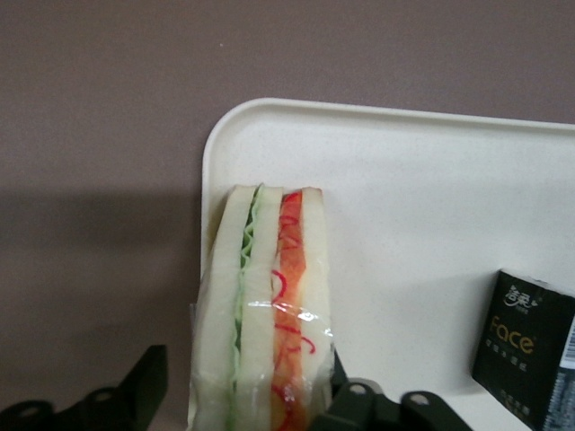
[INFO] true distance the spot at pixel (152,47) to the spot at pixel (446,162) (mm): 175
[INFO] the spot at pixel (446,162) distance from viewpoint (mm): 206
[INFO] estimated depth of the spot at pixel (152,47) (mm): 180
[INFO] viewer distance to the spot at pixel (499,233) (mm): 216
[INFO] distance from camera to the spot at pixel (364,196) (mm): 201
